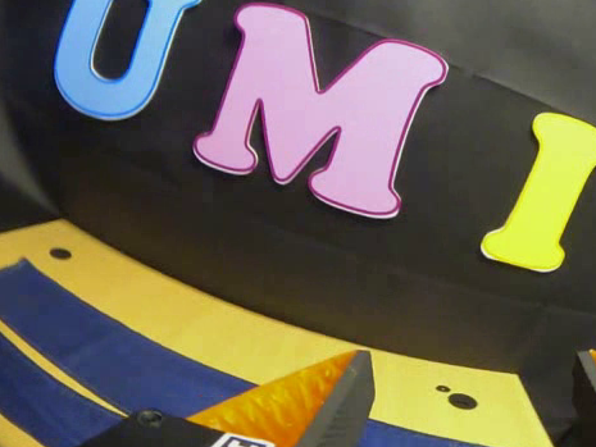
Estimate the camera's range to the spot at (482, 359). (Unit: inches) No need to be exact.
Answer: 29 in
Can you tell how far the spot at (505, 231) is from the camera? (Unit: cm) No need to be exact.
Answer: 61 cm
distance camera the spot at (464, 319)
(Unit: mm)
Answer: 698 mm
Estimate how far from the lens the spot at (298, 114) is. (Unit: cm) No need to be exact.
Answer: 65 cm
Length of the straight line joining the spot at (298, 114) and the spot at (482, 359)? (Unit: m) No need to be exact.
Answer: 0.63 m
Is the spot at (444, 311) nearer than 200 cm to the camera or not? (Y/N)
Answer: Y
